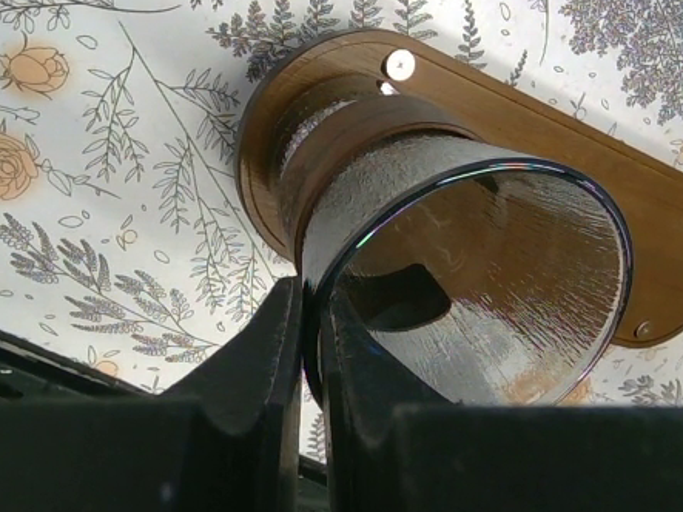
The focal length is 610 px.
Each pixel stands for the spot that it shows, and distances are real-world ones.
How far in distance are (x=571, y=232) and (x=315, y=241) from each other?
68 mm

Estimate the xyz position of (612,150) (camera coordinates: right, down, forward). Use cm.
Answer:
(12.7, -5.0, 28.6)

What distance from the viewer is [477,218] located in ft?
0.601

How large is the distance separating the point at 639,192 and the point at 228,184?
20.3 cm

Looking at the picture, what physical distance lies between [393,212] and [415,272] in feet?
0.243

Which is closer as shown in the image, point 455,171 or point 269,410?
point 269,410

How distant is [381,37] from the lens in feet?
0.720

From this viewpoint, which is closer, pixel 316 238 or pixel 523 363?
pixel 316 238

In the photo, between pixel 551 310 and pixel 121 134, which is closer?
pixel 551 310

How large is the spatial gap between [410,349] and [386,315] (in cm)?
1.4

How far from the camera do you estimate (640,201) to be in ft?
1.010

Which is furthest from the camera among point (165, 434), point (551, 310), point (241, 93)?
point (241, 93)

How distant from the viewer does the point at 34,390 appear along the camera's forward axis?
263mm

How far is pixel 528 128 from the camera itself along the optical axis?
0.261m

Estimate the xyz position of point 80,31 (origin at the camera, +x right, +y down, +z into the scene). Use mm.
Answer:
(-92, -79, 206)

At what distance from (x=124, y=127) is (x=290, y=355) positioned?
0.159m

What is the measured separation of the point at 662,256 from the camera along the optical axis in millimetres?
334

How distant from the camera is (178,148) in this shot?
0.238m

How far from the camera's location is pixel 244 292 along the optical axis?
280 millimetres

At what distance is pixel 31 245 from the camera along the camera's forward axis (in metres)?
0.234

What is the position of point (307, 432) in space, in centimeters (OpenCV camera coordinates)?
(-1.9, 9.6, 33.4)

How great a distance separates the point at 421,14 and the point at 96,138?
0.141 metres

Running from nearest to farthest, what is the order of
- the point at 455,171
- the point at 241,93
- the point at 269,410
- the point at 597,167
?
the point at 269,410
the point at 455,171
the point at 241,93
the point at 597,167
